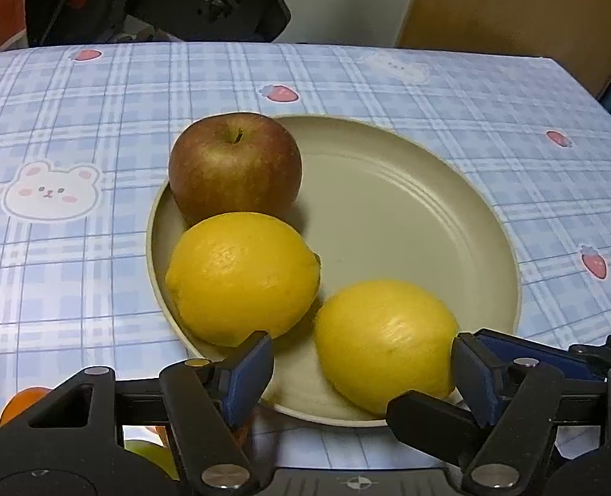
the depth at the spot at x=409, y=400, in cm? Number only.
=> 12.7
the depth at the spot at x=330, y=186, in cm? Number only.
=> 26.8
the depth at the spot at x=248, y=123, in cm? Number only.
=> 20.6
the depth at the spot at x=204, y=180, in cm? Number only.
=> 19.0
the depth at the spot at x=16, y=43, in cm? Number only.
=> 87.6
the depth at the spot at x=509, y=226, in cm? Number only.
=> 28.7
